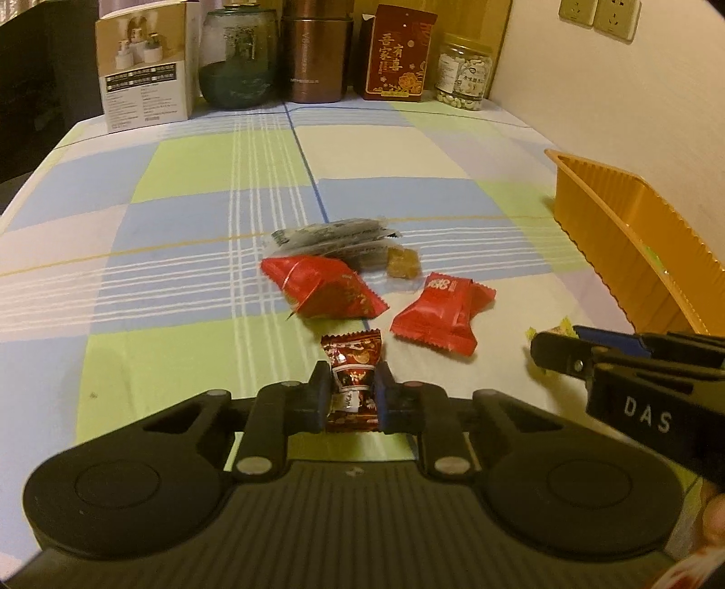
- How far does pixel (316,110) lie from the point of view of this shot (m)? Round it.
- 0.45 m
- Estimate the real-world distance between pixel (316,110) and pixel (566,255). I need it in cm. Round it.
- 38 cm
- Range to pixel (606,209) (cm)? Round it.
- 21 cm
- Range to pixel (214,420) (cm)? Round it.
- 8 cm
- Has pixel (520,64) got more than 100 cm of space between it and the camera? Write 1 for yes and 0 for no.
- 0
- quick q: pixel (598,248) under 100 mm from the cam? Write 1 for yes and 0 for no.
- 0
